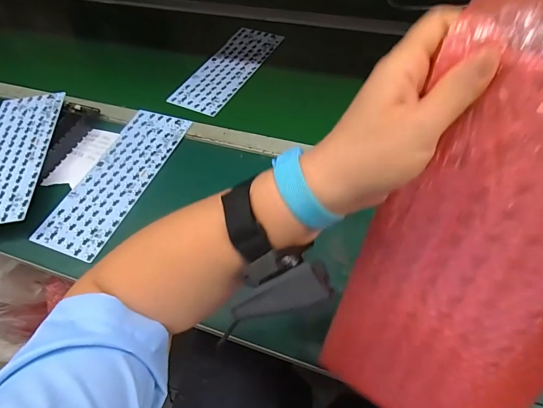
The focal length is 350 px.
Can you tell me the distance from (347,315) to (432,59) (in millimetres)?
221

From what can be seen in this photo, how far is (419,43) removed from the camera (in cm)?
20.6

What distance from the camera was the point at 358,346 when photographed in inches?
13.02

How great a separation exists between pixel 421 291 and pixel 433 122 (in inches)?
5.26

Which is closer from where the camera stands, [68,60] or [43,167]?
[43,167]

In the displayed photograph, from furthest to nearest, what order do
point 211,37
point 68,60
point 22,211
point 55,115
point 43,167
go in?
point 68,60
point 211,37
point 55,115
point 43,167
point 22,211

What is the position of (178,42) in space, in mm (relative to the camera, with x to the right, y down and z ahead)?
(-330, -574, 1252)

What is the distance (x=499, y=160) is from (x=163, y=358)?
0.276m

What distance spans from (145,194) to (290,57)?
0.607 metres

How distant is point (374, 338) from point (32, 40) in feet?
6.352

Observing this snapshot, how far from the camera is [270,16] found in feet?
3.028

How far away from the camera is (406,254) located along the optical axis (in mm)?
262

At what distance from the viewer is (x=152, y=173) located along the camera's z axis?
1.972 ft

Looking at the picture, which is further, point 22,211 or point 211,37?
point 211,37

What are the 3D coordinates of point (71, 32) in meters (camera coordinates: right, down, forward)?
(-0.852, -0.732, 1.498)

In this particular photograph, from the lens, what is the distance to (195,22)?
48.33 inches

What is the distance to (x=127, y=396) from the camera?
0.752 ft

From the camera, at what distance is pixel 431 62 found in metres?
0.213

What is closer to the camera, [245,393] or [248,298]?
[248,298]

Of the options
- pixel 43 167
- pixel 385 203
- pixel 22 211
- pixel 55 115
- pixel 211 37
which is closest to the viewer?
pixel 385 203

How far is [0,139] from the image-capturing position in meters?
0.629

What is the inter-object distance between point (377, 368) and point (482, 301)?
129mm

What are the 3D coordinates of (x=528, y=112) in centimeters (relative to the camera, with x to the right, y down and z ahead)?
(14.0, -4.9, 19.1)
